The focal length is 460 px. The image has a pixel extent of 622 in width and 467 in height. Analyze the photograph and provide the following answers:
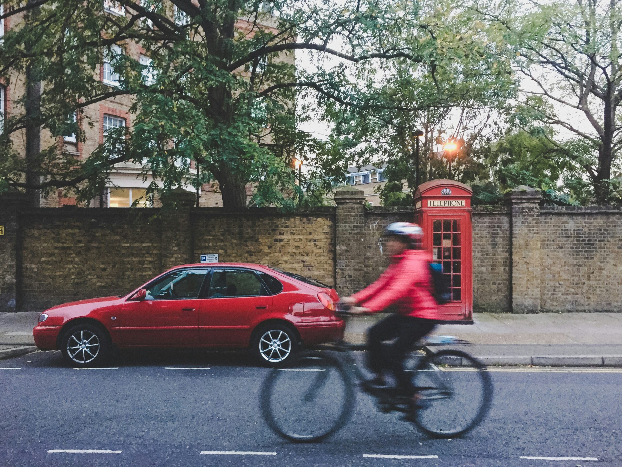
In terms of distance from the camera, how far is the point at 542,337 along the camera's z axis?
8.71m

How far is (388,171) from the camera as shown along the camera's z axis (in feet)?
62.2

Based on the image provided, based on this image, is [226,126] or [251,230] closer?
[226,126]

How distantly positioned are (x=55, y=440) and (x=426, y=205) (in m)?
8.11

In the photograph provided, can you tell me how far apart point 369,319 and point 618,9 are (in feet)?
40.5

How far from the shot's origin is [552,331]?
30.4 feet

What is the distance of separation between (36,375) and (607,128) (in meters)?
16.7

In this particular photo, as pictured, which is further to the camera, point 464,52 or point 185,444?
point 464,52

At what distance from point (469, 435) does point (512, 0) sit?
1481 centimetres

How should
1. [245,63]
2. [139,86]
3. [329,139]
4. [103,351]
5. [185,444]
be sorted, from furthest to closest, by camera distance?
[329,139] → [245,63] → [139,86] → [103,351] → [185,444]

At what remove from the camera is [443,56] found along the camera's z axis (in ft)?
32.2

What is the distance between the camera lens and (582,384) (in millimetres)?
6121

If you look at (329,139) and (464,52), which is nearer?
(464,52)

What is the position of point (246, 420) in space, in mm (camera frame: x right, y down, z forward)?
(-675, 1952, 4771)

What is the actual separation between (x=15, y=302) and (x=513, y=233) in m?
12.8

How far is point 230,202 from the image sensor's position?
12.0 metres

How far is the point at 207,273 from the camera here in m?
7.07

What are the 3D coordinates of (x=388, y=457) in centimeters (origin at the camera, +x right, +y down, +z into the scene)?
(67, 192, 394)

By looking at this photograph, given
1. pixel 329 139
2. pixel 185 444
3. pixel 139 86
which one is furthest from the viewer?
pixel 329 139

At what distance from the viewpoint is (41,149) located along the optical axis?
1808 cm

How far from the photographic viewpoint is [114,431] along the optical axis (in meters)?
4.50

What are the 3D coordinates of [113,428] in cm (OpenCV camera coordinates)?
(-197, 194, 458)

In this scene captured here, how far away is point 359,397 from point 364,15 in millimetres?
7557
